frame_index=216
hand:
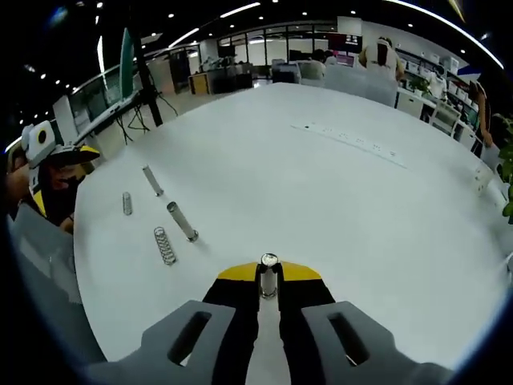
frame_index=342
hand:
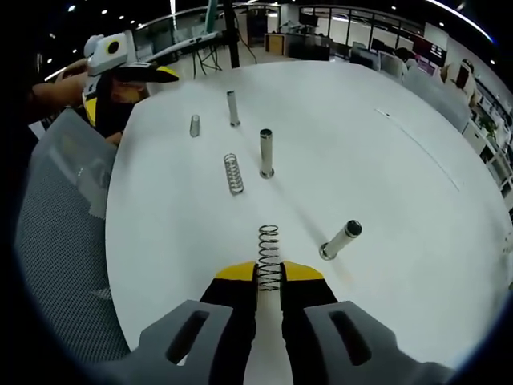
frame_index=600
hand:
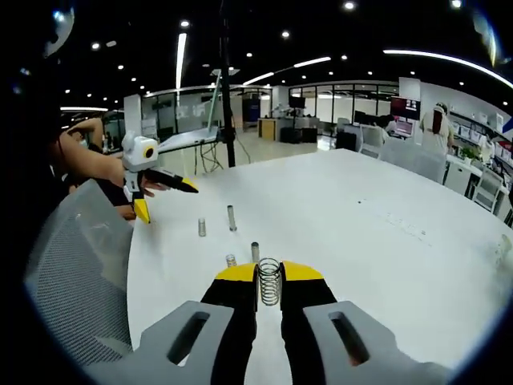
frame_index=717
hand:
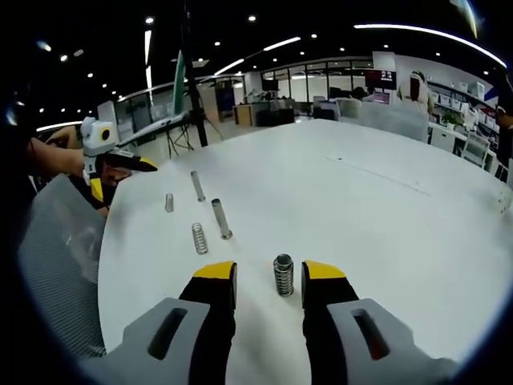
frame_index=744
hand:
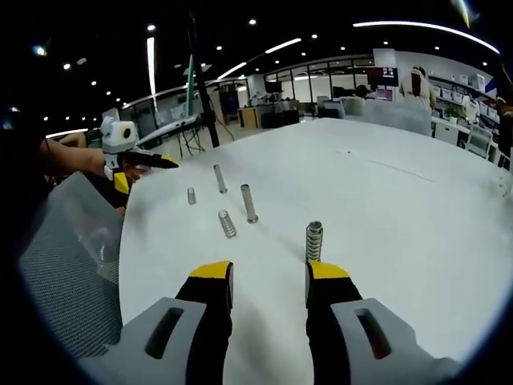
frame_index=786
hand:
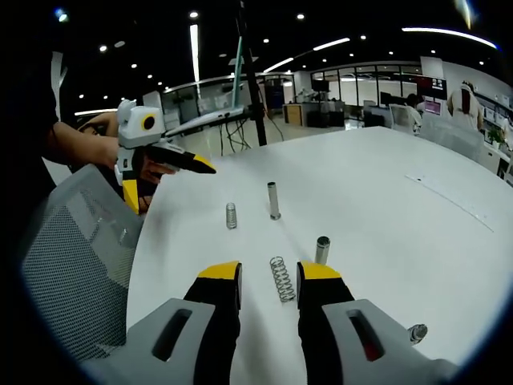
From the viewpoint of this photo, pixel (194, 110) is 489.3 centimetres away.
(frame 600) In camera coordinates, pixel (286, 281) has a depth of 8.2 centimetres.
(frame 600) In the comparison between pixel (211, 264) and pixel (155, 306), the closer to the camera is pixel (155, 306).
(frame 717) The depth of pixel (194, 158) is 57.1 centimetres.
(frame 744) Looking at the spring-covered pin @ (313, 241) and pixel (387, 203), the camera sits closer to the spring-covered pin @ (313, 241).
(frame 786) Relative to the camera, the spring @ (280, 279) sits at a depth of 16.2 centimetres.
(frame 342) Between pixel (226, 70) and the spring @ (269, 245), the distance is 62.3 centimetres.
